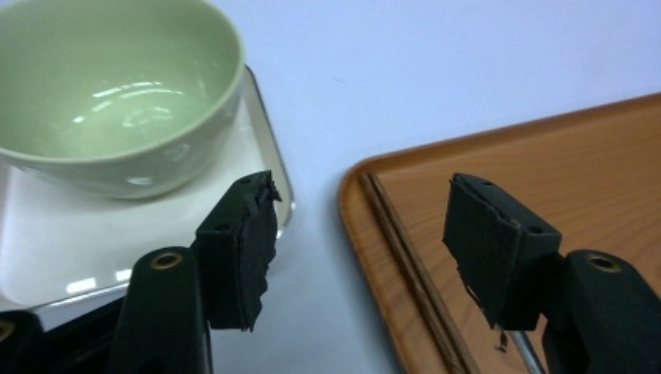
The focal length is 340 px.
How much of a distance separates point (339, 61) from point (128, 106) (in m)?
0.157

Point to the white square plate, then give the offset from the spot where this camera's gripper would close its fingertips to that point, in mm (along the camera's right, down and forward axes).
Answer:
(45, 250), offset (-149, 23, 51)

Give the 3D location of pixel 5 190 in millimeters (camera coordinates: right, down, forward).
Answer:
(-171, 2, 177)

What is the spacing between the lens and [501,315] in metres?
0.077

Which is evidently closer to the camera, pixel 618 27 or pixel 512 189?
pixel 512 189

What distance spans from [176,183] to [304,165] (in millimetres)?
77

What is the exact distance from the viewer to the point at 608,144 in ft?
0.839

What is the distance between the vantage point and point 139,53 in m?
0.201

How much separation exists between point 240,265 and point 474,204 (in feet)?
0.197

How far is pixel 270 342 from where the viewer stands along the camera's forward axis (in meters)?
0.158

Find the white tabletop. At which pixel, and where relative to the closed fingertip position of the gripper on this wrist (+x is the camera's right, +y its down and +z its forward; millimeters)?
(435, 70), offset (79, -105, 170)

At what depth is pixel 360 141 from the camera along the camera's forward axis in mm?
232

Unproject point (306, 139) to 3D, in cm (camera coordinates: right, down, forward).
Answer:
(-1.6, -3.2, 22.6)

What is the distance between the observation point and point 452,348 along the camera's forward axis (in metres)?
0.161

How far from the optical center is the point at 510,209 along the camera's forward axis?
8.0cm

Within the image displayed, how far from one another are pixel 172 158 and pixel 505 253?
0.127 meters

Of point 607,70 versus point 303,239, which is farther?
point 607,70

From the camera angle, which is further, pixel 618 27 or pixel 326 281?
pixel 618 27

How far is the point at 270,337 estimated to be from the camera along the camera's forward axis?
15.9 centimetres
